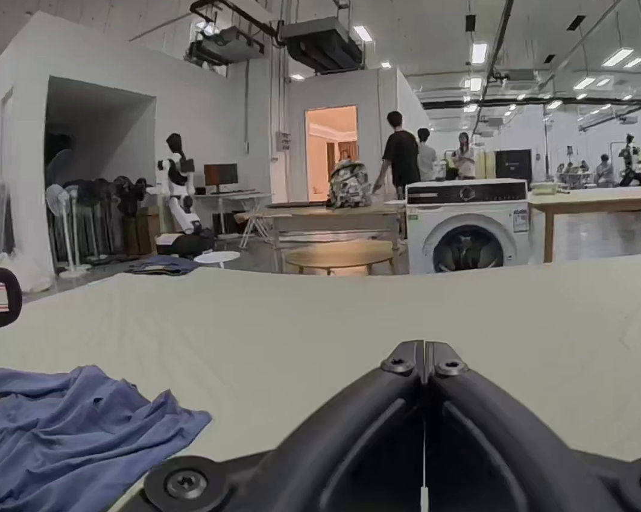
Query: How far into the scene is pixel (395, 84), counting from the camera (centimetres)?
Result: about 597.3 centimetres
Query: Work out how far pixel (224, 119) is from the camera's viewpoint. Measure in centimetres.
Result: about 620.5 centimetres
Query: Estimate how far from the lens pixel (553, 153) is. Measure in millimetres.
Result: about 6443 millimetres
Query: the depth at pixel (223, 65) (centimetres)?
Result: about 630.5 centimetres
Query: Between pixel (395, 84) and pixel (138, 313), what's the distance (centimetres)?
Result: about 642.8 centimetres
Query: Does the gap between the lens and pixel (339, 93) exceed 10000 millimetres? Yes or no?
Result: no
